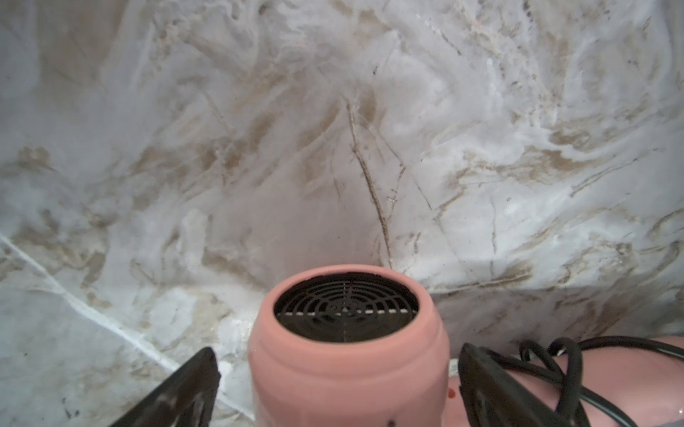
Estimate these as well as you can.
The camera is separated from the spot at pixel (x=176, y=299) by 12.4 centimetres.
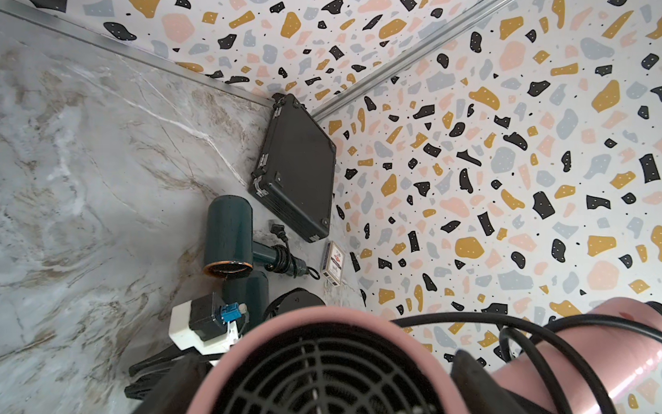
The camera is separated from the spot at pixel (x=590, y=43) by 65.1 centimetres.
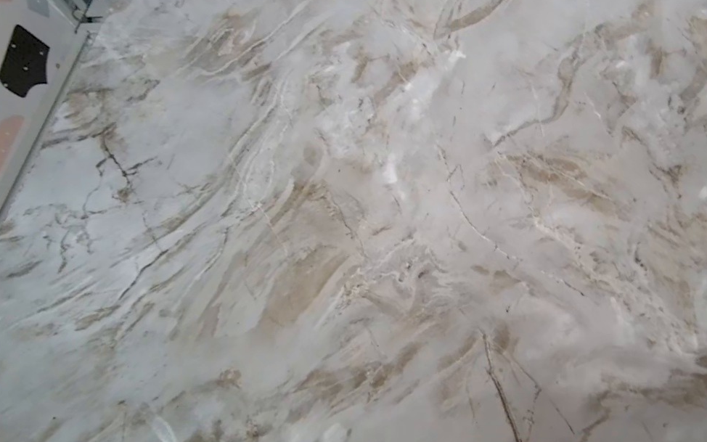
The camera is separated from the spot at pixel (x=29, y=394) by 31.5 centimetres.
